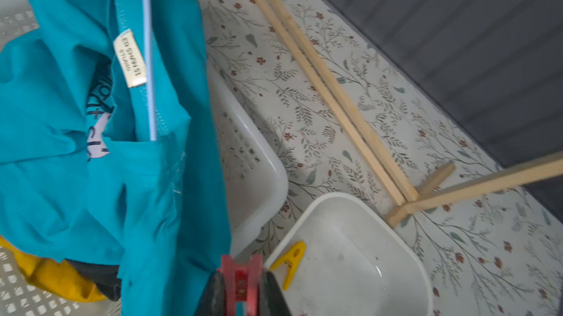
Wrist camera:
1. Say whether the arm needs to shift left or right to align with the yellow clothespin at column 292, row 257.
I'm going with right.
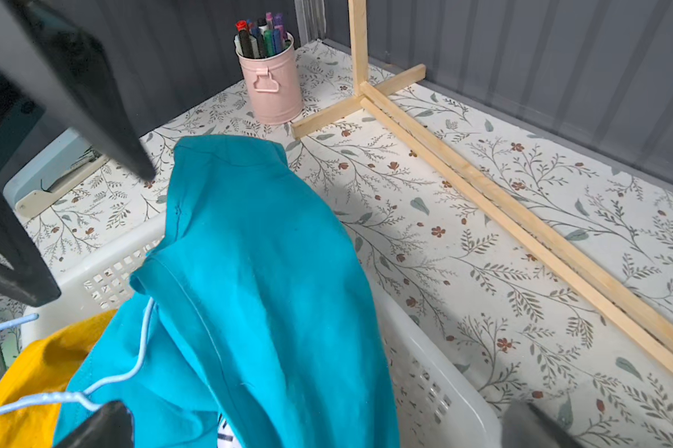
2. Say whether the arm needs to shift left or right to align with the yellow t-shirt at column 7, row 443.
I'm going with left.
